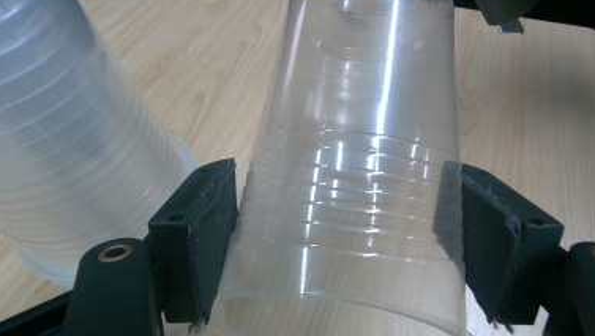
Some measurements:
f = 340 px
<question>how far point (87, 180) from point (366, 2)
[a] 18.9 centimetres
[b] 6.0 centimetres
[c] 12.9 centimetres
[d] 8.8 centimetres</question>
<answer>d</answer>
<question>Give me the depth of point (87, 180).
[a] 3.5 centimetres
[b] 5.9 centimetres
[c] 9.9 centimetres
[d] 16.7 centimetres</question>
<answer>c</answer>
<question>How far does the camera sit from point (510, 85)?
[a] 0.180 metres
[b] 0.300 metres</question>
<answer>b</answer>
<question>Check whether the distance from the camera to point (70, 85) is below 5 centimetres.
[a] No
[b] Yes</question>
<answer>a</answer>
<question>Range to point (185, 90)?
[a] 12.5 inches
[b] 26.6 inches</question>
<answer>a</answer>
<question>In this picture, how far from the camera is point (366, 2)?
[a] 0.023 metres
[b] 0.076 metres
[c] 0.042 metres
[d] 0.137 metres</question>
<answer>b</answer>
